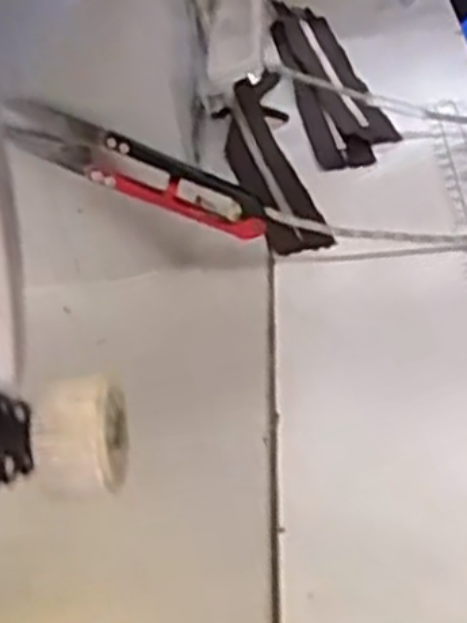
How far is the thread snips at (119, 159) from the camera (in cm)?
38.6
